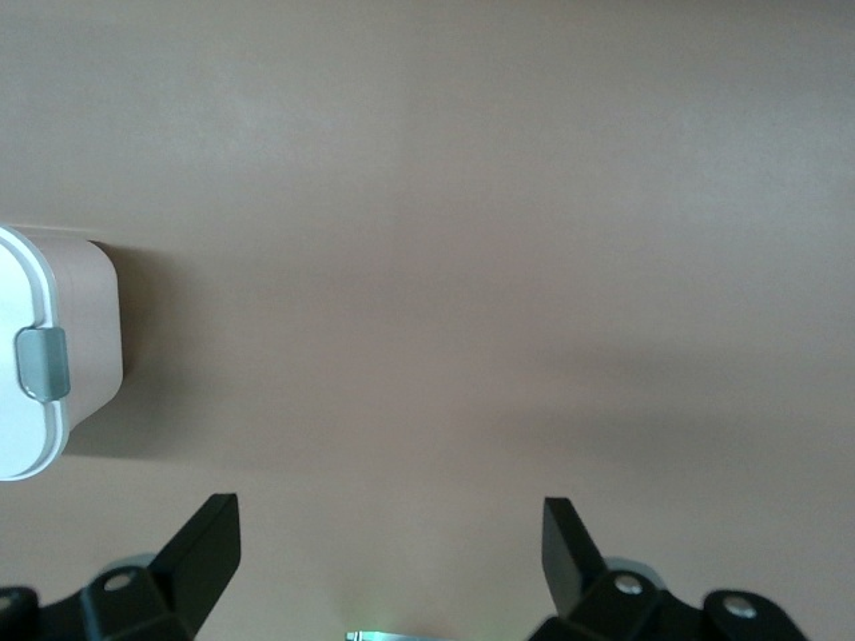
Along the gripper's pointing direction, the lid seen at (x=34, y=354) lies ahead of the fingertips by 28 cm.
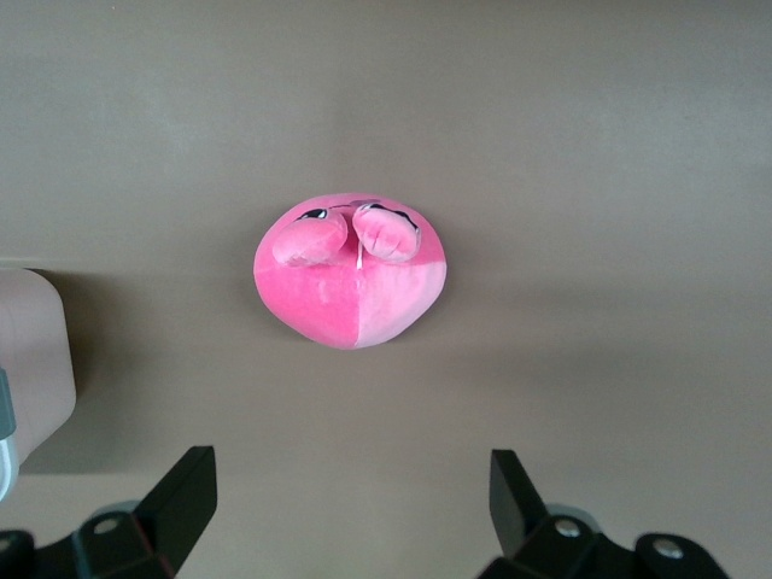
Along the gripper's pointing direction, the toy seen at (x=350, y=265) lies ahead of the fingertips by 23 cm.
